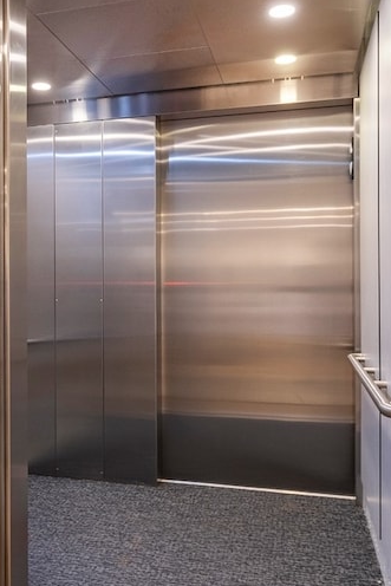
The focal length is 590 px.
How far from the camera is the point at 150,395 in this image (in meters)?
4.08

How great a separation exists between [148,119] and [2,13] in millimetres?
2237

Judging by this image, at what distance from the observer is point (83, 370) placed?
4.18m

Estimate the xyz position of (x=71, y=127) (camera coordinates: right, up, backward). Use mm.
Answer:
(-889, 1183, -4148)

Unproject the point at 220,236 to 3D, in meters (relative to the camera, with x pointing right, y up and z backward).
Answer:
(0.16, 0.38, -4.09)

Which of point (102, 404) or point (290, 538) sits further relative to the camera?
point (102, 404)

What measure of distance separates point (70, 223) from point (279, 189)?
146 centimetres

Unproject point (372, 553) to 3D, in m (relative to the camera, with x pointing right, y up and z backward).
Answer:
(0.86, -1.29, -3.07)

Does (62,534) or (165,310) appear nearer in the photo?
(62,534)

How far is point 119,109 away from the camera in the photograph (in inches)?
158

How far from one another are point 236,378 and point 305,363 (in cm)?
46

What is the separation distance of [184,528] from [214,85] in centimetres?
269

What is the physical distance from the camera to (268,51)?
3.43 metres

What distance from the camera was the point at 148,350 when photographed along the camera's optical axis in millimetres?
4083

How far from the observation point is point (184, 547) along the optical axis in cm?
304

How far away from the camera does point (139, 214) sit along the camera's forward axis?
13.3ft

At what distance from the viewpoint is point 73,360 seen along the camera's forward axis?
13.8ft

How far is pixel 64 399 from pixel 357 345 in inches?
79.8

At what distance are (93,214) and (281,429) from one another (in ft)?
6.36

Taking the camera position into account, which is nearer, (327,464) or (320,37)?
(320,37)

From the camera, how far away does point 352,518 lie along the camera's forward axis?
358 cm
